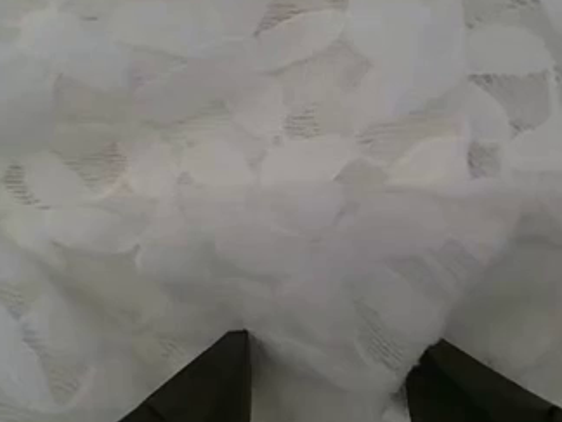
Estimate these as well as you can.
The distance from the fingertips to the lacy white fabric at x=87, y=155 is 71 millimeters.
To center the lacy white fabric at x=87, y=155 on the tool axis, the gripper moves 53 millimeters left and 33 millimeters up.
